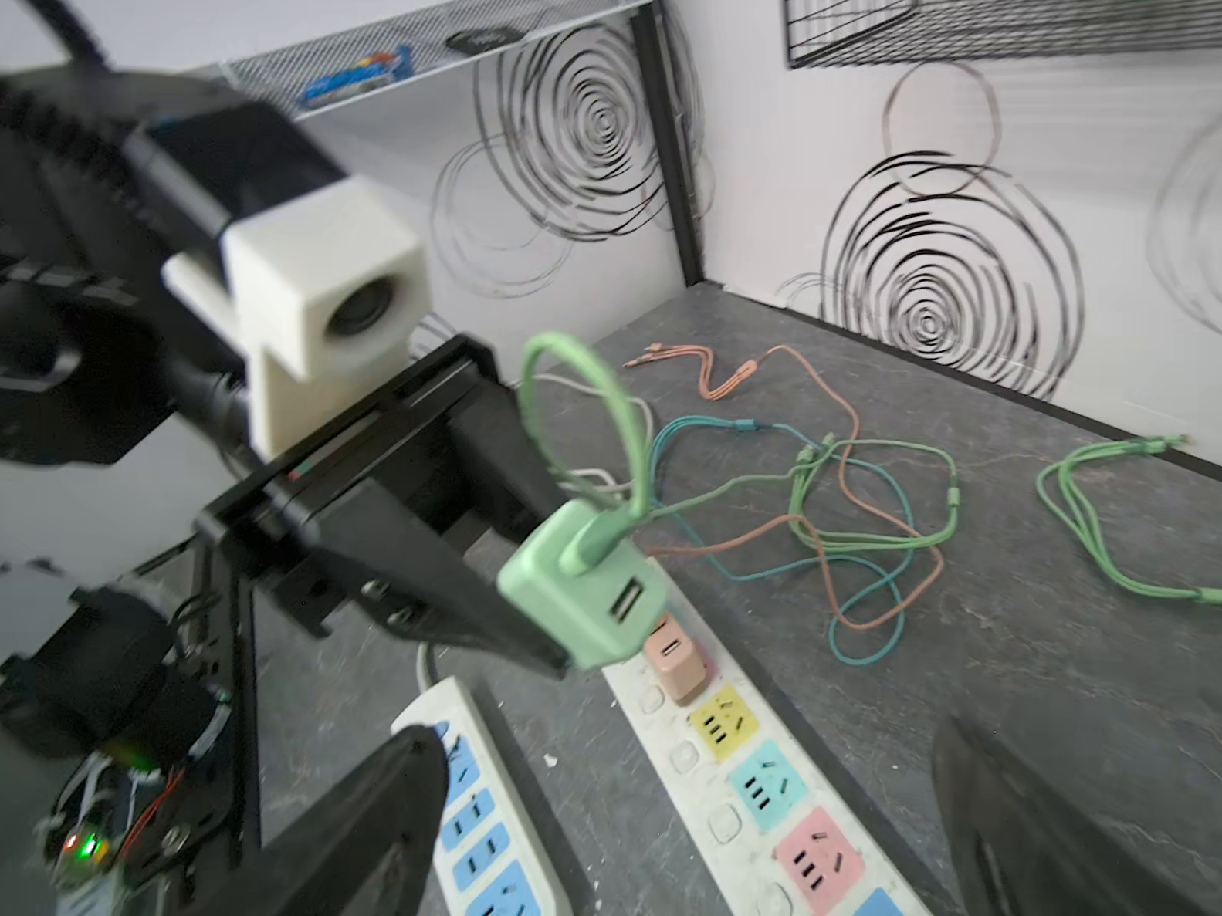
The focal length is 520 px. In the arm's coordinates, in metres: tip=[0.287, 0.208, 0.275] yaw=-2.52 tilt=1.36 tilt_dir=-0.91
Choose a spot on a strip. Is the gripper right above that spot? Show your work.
Strip: at (733, 761)
Spot straight below the gripper: below the picture
Offset right in the picture ≈ -0.013 m
Offset up in the picture ≈ 0.090 m
Picture right, in the arm's axes = (cos(yaw), sin(yaw)) = (cos(-2.52), sin(-2.52)) = (-0.813, -0.582)
Picture up, in the arm's axes = (-sin(yaw), cos(yaw)) = (0.582, -0.813)
Move = offset right · picture right + offset up · picture up = -0.013 · (-0.813, -0.582) + 0.090 · (0.582, -0.813) = (0.063, -0.066) m
New position = tip + move = (0.287, 0.208) + (0.063, -0.066) = (0.350, 0.142) m
Distance to move = √(0.063² + (-0.066)²) = 0.091 m
Lined up (within 0.02 m)? 0.091 ≥ 0.02, so no
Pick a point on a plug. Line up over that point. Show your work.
Plug: at (581, 598)
Spot straight below the gripper: below the picture
Offset right in the picture ≈ -0.028 m
Offset up in the picture ≈ 0.041 m
Picture right, in the arm's axes = (cos(yaw), sin(yaw)) = (cos(-2.52), sin(-2.52)) = (-0.813, -0.582)
Picture up, in the arm's axes = (-sin(yaw), cos(yaw)) = (0.582, -0.813)
Move = offset right · picture right + offset up · picture up = -0.028 · (-0.813, -0.582) + 0.041 · (0.582, -0.813) = (0.047, -0.017) m
New position = tip + move = (0.287, 0.208) + (0.047, -0.017) = (0.334, 0.191) m
Distance to move = √(0.047² + (-0.017)²) = 0.050 m
Lined up before moving (within 0.02 m)? 0.050 ≥ 0.02, so no
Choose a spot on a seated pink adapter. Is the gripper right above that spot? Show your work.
Seated pink adapter: at (675, 660)
Spot straight below the gripper: below the picture
Offset right in the picture ≈ -0.040 m
Offset up in the picture ≈ 0.128 m
Picture right, in the arm's axes = (cos(yaw), sin(yaw)) = (cos(-2.52), sin(-2.52)) = (-0.813, -0.582)
Picture up, in the arm's axes = (-sin(yaw), cos(yaw)) = (0.582, -0.813)
Move = offset right · picture right + offset up · picture up = -0.040 · (-0.813, -0.582) + 0.128 · (0.582, -0.813) = (0.107, -0.081) m
New position = tip + move = (0.287, 0.208) + (0.107, -0.081) = (0.394, 0.127) m
Distance to move = √(0.107² + (-0.081)²) = 0.134 m
Lined up (within 0.02 m)? 0.134 ≥ 0.02, so no
